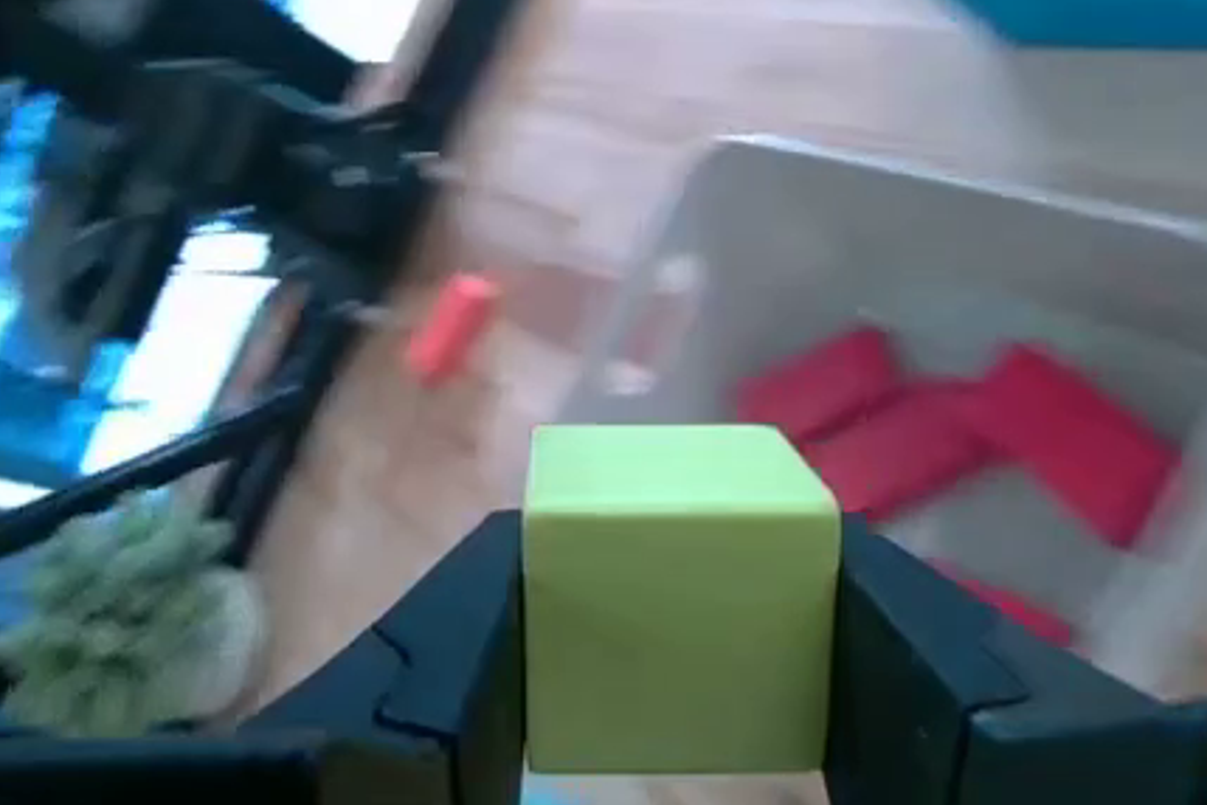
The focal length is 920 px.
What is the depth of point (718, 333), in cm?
36.0
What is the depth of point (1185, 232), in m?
0.201
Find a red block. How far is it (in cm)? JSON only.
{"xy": [828, 384], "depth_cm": 32.9}
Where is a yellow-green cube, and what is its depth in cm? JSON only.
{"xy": [679, 513], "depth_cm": 8.7}
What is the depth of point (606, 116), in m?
0.503
